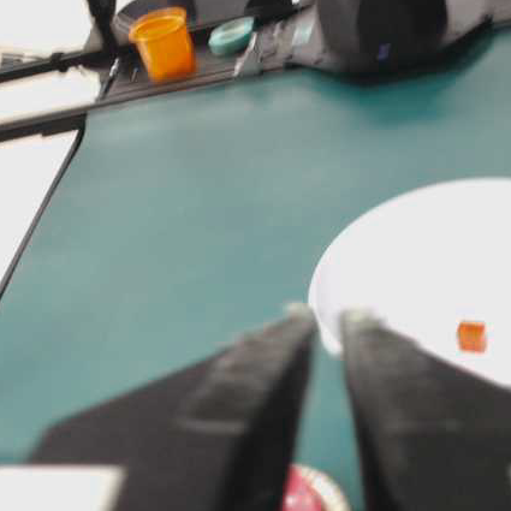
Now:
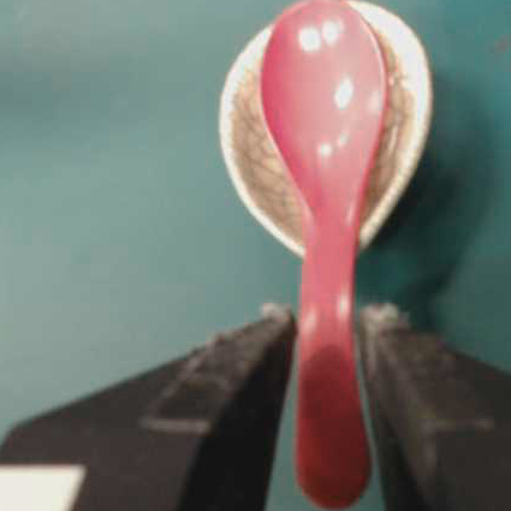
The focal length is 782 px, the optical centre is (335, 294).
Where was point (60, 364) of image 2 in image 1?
out of view
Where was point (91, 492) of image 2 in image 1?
on the gripper
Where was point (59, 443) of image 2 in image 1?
on the gripper
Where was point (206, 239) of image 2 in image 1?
out of view
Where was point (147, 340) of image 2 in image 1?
out of view
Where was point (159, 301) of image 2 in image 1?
out of view
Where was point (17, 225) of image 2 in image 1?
out of view
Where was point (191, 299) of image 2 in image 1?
out of view
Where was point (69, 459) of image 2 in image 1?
on the gripper
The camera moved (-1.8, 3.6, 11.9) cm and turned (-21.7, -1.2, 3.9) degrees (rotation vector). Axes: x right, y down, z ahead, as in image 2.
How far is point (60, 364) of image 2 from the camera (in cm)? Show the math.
Same point in image 1: out of view, so can't triangulate
Depth by eye ~ 23.7 cm
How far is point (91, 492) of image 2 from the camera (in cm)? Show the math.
Same point in image 1: it moves with the camera, so can't triangulate
Depth by eye ~ 7.4 cm
